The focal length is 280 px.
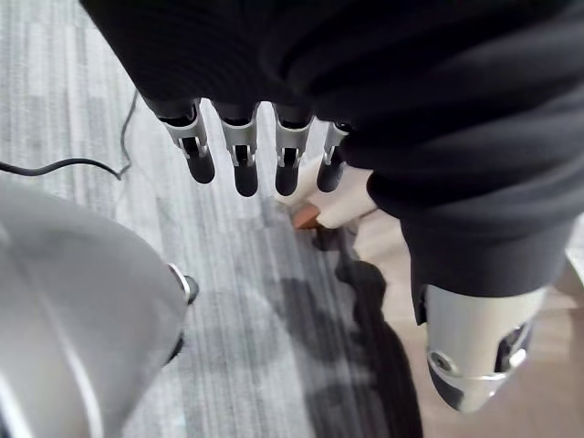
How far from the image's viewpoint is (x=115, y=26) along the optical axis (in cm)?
6.7

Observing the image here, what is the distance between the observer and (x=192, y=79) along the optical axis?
0.08 metres

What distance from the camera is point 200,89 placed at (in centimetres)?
8.8

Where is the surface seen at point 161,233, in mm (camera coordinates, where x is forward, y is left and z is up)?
(627, 314, -12)

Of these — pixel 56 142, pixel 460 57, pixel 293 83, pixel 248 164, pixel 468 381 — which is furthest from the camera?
pixel 56 142

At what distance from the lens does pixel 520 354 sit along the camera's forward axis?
0.09m

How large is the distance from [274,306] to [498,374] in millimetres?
608

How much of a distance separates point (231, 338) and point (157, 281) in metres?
0.48

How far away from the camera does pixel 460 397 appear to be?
0.371 ft

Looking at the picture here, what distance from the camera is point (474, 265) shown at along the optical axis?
6.8 centimetres

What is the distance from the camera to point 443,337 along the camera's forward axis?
9.2 cm

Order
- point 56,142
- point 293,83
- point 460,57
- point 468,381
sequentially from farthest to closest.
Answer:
1. point 56,142
2. point 468,381
3. point 293,83
4. point 460,57

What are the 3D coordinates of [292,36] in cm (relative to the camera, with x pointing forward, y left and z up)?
(5.6, 0.1, 3.8)

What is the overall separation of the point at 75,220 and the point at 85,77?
2.476 feet

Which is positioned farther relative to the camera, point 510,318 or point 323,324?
point 323,324

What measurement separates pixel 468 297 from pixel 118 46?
117 mm

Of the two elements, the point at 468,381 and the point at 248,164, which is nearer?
the point at 468,381

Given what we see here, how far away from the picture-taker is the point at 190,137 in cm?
13.8

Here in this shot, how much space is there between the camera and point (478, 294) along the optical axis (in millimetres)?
72

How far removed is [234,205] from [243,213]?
1.23 inches

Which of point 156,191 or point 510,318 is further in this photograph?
point 156,191

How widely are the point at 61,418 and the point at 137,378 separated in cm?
4.7

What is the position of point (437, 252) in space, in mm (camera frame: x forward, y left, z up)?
(72, -36, -6)
